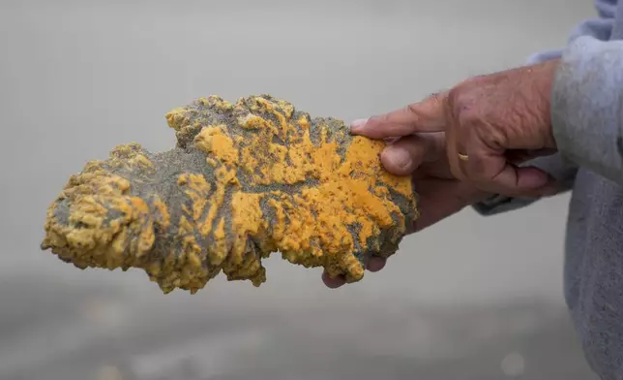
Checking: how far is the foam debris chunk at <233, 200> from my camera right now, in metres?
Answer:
About 0.741 metres.
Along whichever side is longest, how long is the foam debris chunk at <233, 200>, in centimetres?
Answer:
About 28.0 centimetres.
